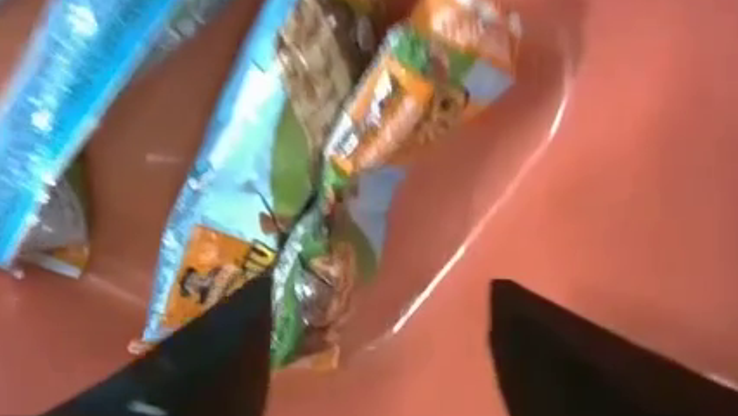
Please tell me the depth of pixel 196,13 as seen from the camera. around 13.8 centimetres
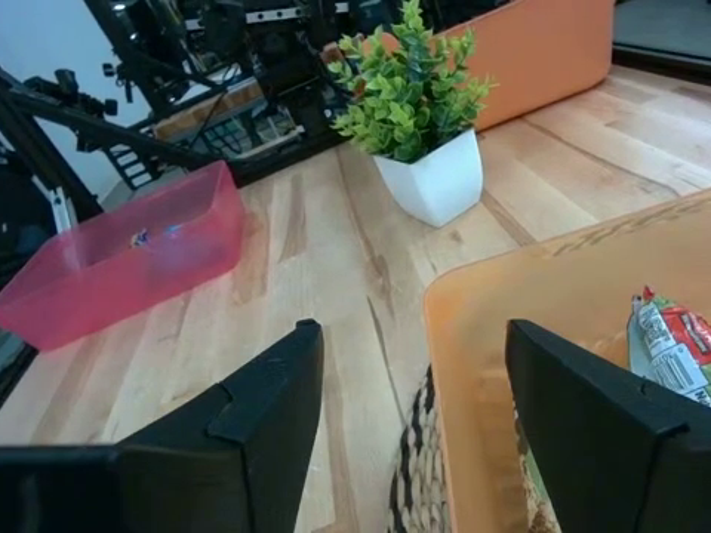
Please tell me the depth of pixel 248,212 as seen from the camera. around 63.1 centimetres
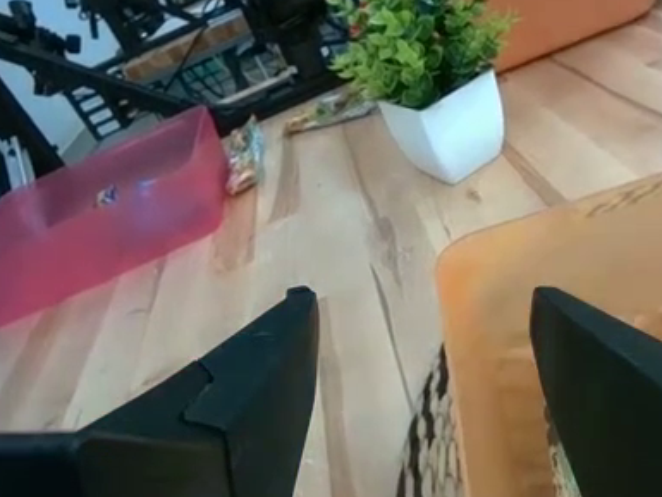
Please tell me the depth of pixel 475,160 as seen from the camera. around 40.1 centimetres
